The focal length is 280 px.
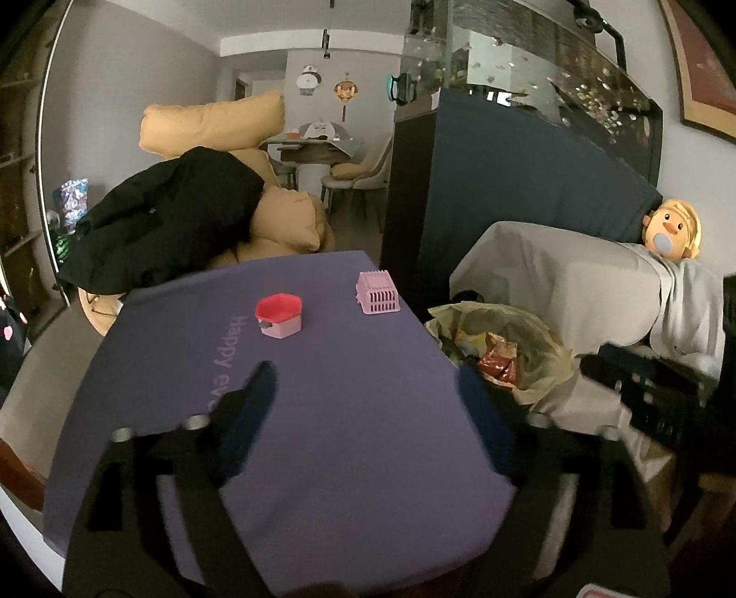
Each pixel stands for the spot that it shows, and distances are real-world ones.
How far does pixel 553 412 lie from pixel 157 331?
0.653 m

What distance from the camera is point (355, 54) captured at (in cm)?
319.8

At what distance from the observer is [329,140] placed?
7.677 feet

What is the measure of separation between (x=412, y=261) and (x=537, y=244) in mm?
305

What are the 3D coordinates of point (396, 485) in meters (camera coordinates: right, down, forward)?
(0.027, 0.164, 0.202)

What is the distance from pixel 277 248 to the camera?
703 millimetres

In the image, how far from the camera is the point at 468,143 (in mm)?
491

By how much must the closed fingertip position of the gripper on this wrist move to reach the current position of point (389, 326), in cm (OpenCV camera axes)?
(3.7, 1.1, 27.2)

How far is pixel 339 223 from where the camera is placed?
8.669ft

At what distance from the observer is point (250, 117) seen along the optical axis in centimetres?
91.3

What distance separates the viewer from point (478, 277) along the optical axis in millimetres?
625

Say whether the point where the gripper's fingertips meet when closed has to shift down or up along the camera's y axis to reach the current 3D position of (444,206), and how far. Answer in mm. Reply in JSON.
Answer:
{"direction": "up", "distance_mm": 221}

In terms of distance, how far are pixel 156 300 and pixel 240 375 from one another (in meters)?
0.293

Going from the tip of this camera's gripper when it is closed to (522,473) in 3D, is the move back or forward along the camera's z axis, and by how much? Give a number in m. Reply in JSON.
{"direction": "back", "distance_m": 0.078}

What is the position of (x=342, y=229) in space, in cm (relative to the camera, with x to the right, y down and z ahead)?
(-19.5, -58.4, 251.0)

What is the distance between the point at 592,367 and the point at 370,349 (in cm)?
26.1

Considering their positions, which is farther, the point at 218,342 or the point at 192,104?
the point at 192,104

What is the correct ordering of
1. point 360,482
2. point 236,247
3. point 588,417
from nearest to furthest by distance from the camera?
point 360,482, point 588,417, point 236,247

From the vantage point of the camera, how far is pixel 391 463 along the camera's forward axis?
0.728 feet

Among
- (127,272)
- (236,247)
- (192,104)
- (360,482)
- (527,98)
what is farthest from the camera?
(192,104)

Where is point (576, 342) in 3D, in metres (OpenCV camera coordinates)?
(0.386, 0.087, 0.404)

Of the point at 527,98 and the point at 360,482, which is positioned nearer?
the point at 360,482

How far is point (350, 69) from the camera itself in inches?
130.99

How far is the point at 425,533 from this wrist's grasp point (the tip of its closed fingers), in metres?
0.166

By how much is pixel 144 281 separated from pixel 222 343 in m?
0.301

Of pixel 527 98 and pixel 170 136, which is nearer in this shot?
pixel 527 98

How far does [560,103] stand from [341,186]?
1.836 m
